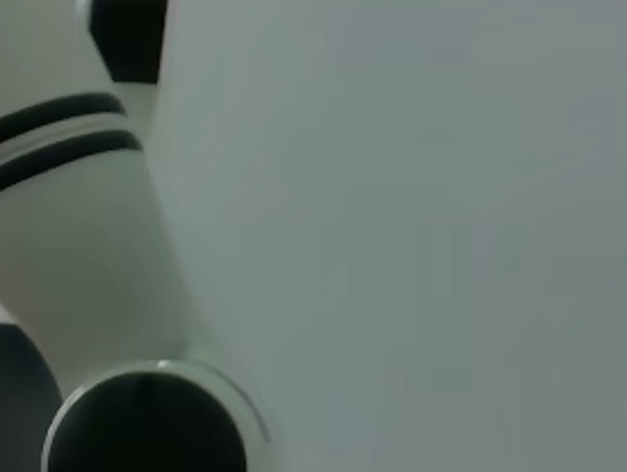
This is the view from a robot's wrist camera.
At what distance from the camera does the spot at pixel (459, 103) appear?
About 28.7 inches from the camera.
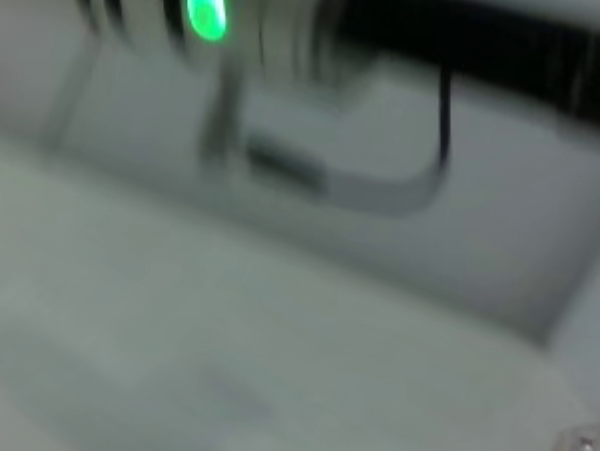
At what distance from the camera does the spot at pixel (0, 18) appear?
About 26.2 inches from the camera.
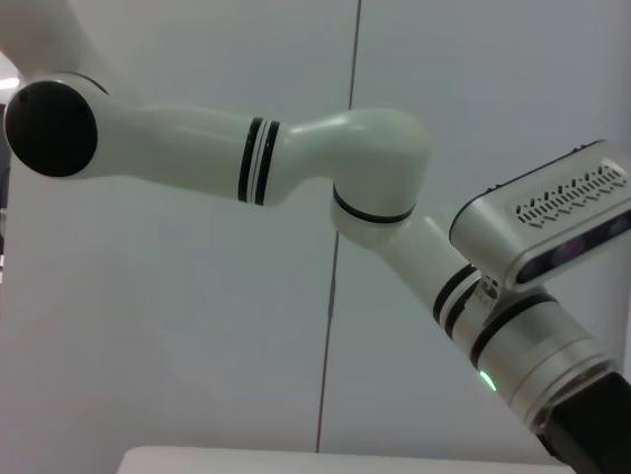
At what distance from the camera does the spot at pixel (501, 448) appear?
About 31.7 inches from the camera.
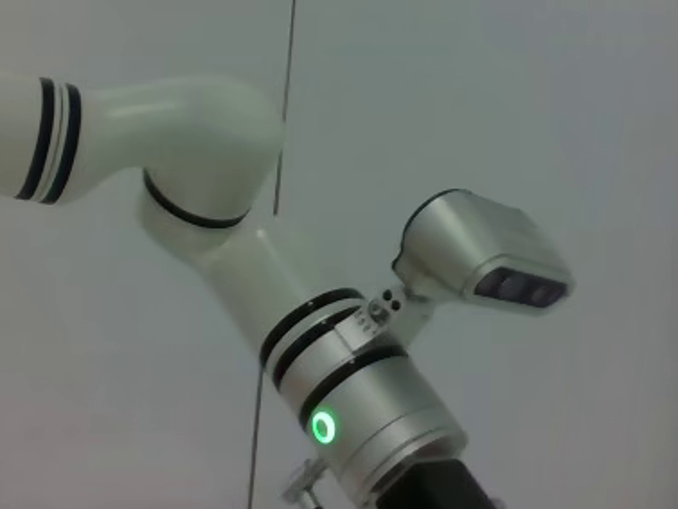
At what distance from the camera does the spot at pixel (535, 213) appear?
About 31.3 inches from the camera.
